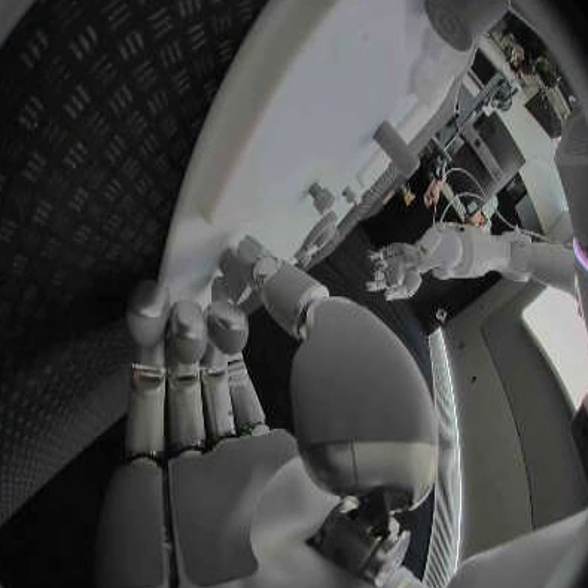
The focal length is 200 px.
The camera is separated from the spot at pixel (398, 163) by 0.14 meters.
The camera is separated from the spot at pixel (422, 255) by 0.43 meters.
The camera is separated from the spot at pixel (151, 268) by 0.09 meters.
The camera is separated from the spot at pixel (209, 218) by 0.07 meters.
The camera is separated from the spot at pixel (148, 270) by 0.08 meters.
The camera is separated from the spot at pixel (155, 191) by 0.06 meters.
